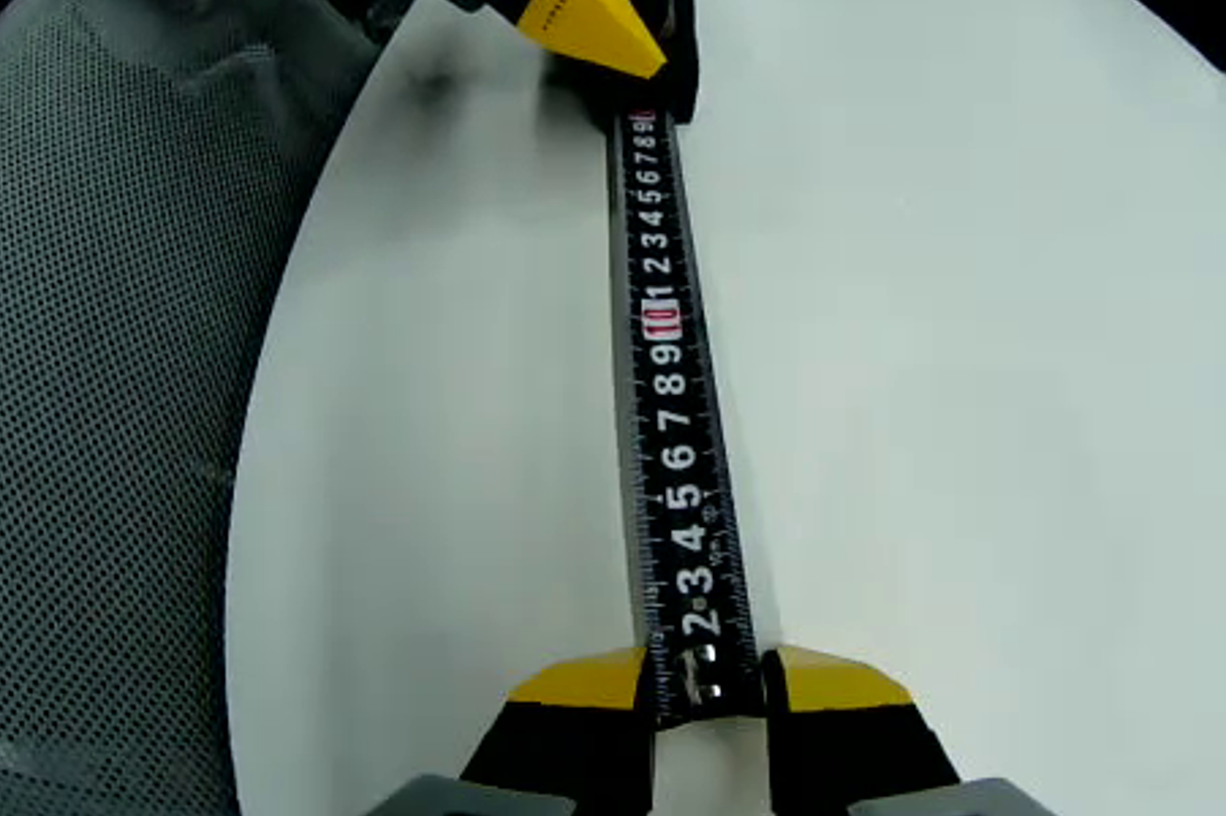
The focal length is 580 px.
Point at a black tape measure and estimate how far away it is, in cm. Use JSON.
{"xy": [686, 553], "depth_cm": 12.5}
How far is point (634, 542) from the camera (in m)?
0.140
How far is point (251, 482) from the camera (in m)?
0.153
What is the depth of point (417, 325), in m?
0.176
